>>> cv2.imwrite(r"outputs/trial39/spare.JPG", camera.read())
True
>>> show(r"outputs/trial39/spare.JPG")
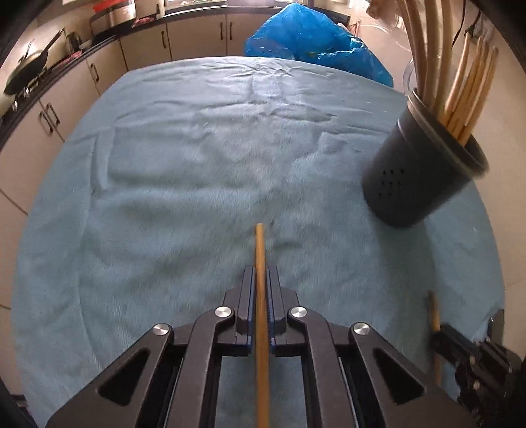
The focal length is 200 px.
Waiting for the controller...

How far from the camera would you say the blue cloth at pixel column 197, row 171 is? Judging by eye, the blue cloth at pixel column 197, row 171 is 160 mm from the camera.
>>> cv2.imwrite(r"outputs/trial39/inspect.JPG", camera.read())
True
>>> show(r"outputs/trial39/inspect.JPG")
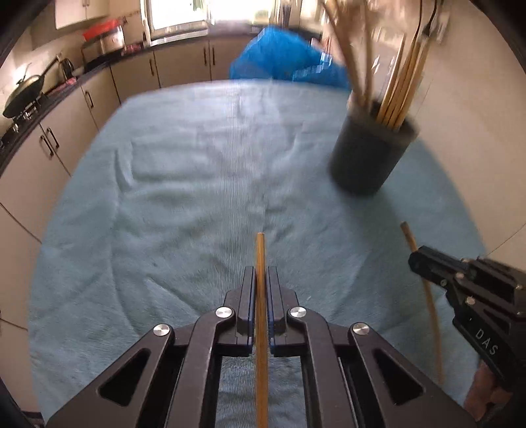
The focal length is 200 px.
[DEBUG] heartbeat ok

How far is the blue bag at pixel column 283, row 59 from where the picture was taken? The blue bag at pixel column 283, row 59 appears at a camera distance of 537 mm.
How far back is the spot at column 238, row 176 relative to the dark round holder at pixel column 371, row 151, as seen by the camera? The camera's distance to the spot at column 238, row 176 is greater than its distance to the dark round holder at pixel column 371, row 151 by 53 mm.
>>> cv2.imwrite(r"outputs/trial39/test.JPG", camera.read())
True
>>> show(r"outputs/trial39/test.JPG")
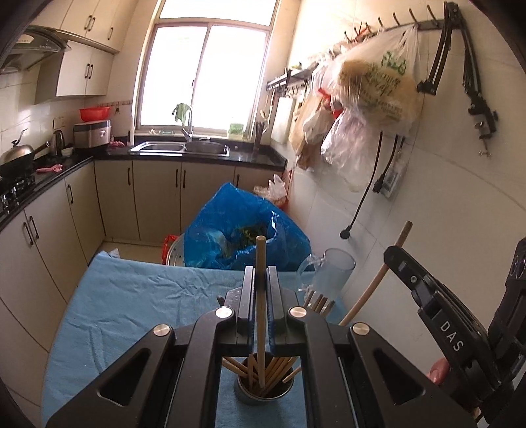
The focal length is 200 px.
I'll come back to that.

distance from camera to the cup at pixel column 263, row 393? The cup at pixel column 263, row 393 is at a depth of 214 mm.
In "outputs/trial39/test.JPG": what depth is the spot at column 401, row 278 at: The camera sees the spot at column 401, row 278 at a depth of 125 mm.
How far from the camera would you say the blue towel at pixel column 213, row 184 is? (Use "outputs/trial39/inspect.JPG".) The distance between the lens and the blue towel at pixel column 213, row 184 is 209 mm.
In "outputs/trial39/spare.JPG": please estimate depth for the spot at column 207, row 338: The camera sees the spot at column 207, row 338 at a depth of 59 mm.
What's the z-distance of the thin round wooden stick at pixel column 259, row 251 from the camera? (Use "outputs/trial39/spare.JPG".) The z-distance from the camera to the thin round wooden stick at pixel column 259, row 251 is 130 mm.
